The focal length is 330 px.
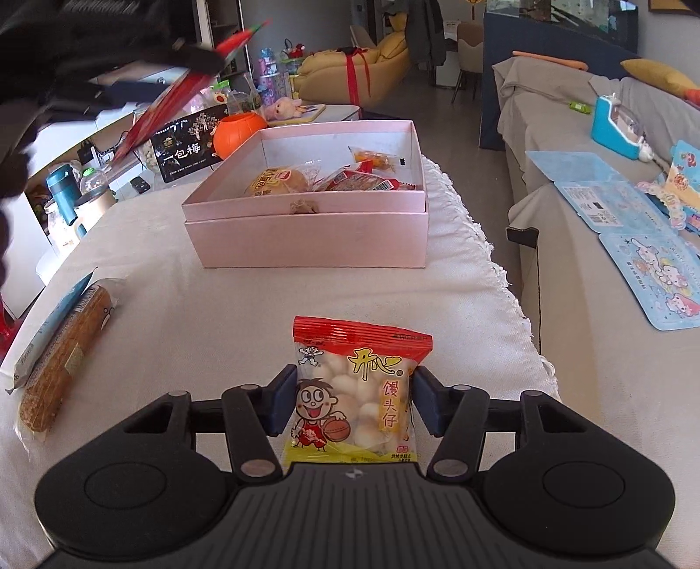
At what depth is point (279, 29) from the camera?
2677 mm

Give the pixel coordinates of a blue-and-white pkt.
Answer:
(47, 333)

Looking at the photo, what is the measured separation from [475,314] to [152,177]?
39.01 inches

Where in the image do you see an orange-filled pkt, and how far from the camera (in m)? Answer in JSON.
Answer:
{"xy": [372, 158], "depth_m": 0.351}

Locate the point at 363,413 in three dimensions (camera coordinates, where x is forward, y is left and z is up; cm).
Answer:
(11.4, -0.3, -4.3)

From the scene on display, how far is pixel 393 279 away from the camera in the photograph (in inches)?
9.61

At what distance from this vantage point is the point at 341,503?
46mm

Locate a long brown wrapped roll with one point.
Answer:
(66, 354)

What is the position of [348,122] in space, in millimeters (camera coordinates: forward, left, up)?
(352, 8, 206)

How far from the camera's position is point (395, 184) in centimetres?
26.7

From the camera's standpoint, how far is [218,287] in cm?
25.5

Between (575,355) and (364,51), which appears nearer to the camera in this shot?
(575,355)

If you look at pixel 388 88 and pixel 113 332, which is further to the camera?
pixel 388 88

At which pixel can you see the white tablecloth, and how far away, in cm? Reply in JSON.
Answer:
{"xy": [218, 306], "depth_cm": 24.0}

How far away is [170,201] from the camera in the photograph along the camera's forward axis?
39.3 cm

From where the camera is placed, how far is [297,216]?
0.23 metres

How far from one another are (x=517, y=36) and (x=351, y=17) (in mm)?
4276

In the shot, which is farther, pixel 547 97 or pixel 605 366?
pixel 547 97

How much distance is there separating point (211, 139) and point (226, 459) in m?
0.87

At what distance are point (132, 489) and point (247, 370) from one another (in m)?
0.16

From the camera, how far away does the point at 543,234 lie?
609 millimetres
